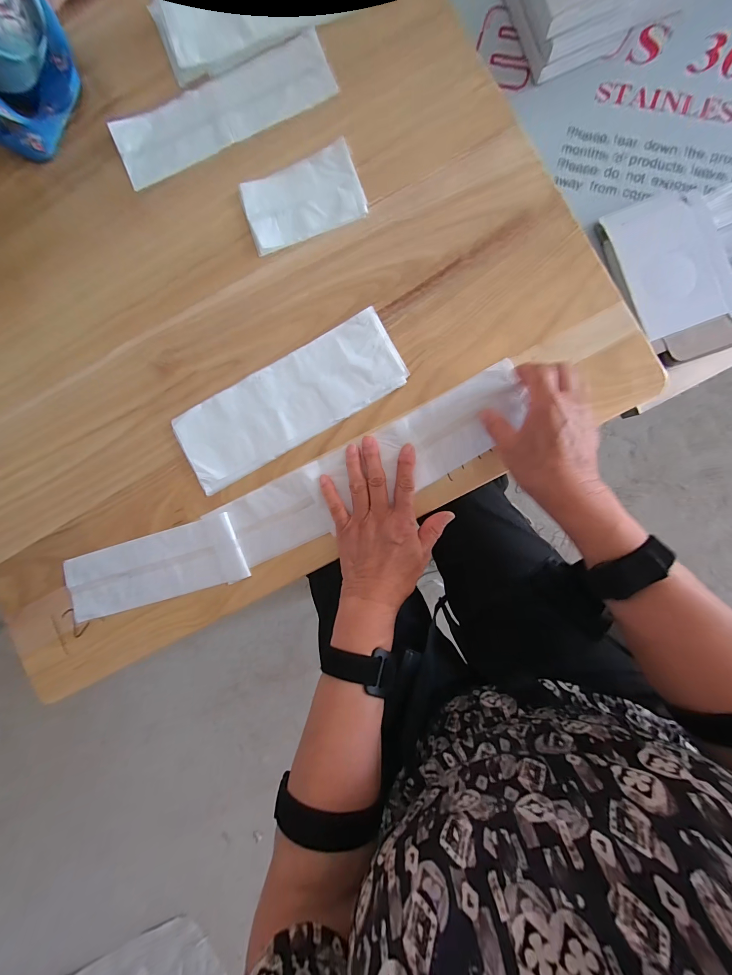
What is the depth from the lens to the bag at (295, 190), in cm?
36.8
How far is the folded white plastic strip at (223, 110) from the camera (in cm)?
37.5
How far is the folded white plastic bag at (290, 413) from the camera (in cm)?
36.7
